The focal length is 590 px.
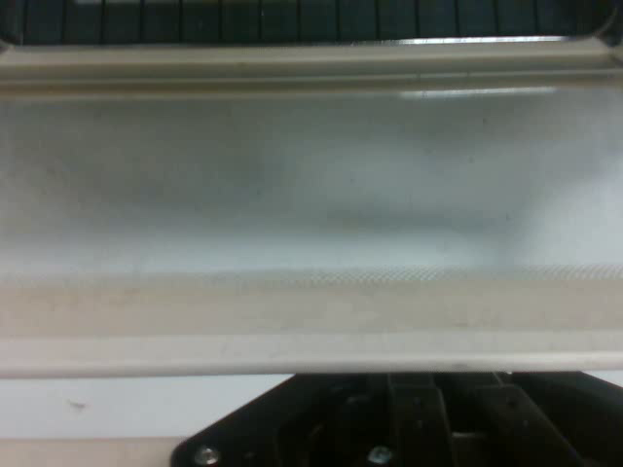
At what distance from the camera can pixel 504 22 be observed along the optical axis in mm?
357

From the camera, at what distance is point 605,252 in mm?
378

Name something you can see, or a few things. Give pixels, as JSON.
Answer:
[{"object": "handle bar", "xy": [311, 341]}, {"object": "door glass", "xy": [311, 175]}]

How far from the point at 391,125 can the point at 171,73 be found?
146 millimetres

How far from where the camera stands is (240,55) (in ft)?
1.17

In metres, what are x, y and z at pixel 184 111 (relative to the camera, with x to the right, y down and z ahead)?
(-0.086, -0.082, 0.399)

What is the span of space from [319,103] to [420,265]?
128 mm

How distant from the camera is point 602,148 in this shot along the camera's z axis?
1.289 ft

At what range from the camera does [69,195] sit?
38.7 cm

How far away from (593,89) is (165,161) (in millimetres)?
291

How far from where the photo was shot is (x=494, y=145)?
1.291 ft

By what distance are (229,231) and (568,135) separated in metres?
0.23

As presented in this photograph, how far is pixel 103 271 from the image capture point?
377 millimetres

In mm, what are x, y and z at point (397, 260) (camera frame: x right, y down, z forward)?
(55, 18, 378)

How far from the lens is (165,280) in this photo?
376mm
